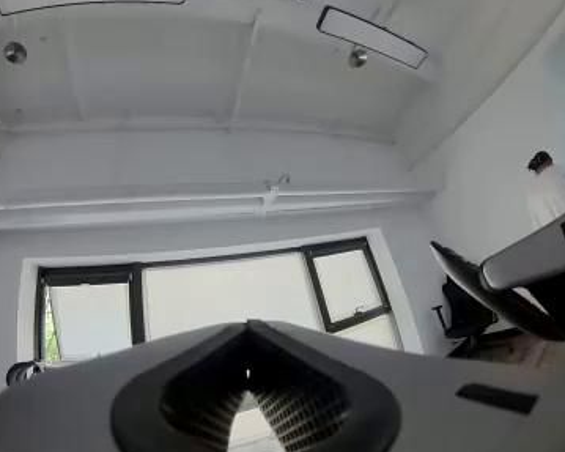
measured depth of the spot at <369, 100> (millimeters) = 2830
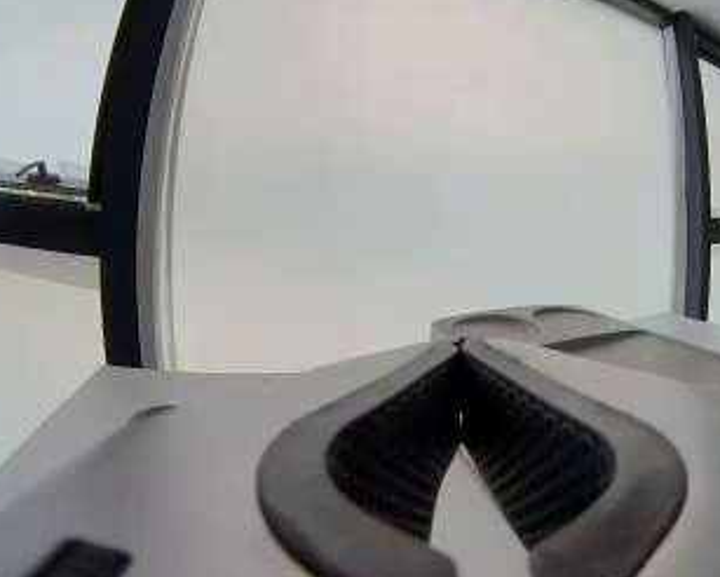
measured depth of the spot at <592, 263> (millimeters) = 915
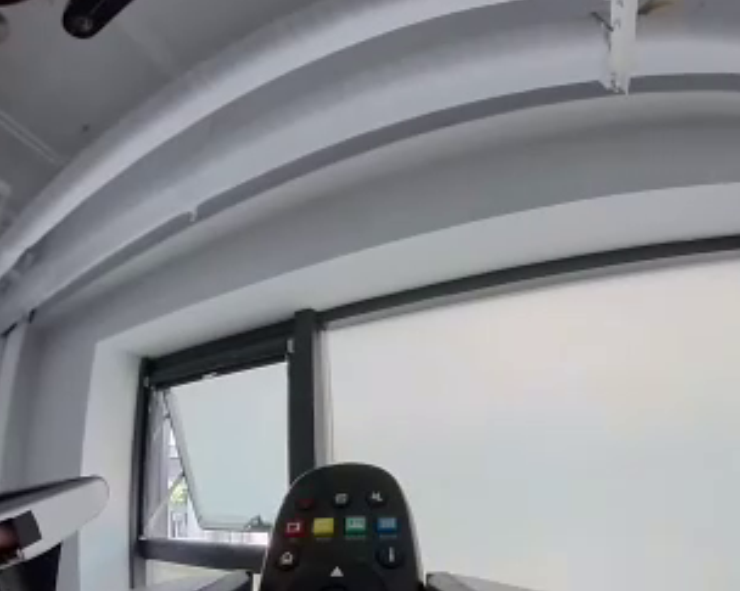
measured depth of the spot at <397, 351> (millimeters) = 1252
